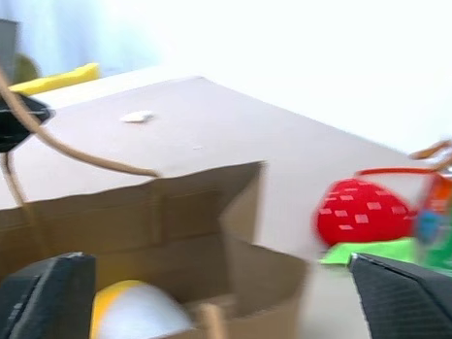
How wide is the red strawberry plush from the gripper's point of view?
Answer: 3.1 in
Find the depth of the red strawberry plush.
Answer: 13.6 in
